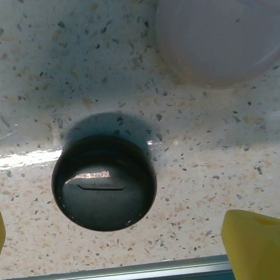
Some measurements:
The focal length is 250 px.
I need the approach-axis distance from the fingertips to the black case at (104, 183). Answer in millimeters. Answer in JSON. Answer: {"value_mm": 19}
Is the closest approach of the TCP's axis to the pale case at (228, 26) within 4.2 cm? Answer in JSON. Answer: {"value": false}
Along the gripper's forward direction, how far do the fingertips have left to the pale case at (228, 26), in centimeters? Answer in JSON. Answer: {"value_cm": 2.6}
